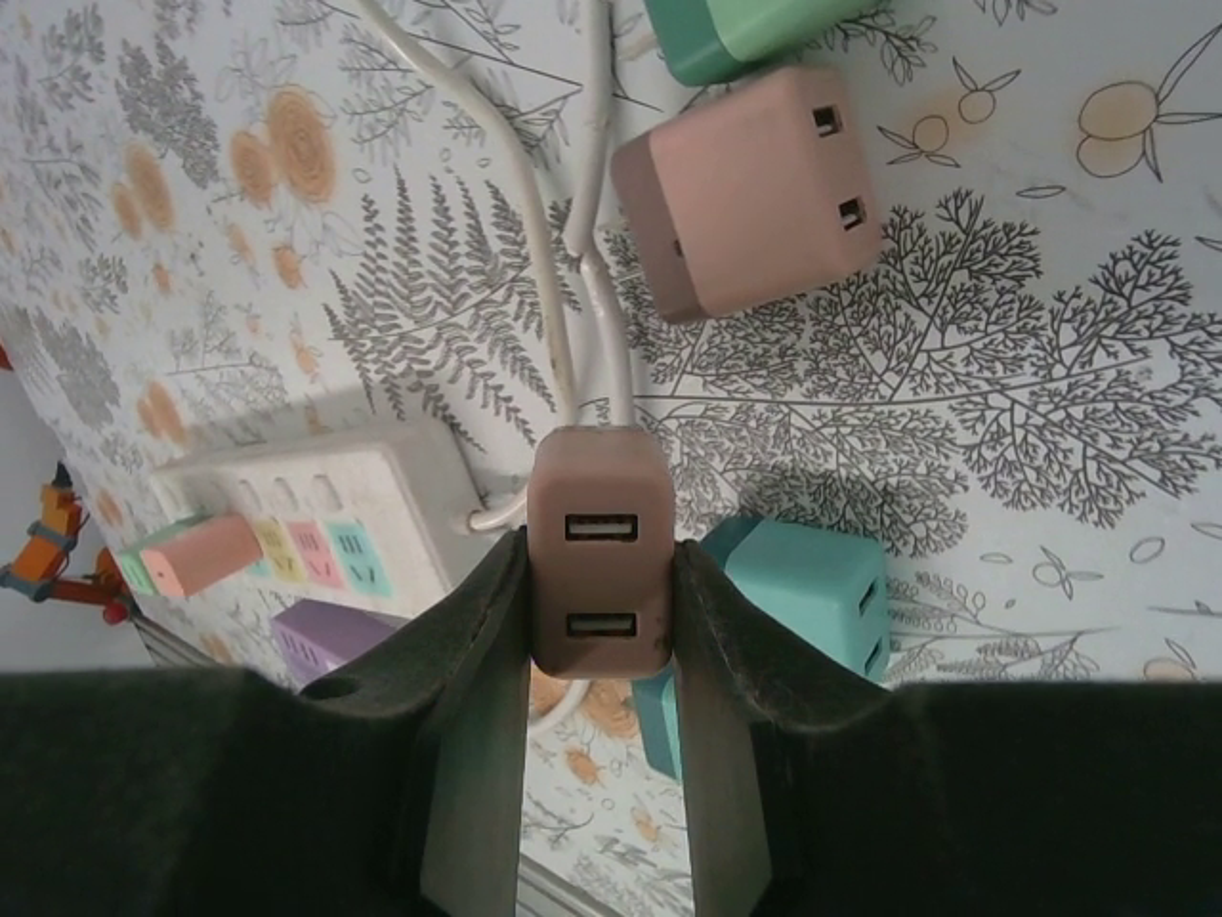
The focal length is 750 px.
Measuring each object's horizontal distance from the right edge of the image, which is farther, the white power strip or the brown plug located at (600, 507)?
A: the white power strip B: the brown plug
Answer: A
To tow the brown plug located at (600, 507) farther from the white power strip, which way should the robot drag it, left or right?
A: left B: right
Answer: B
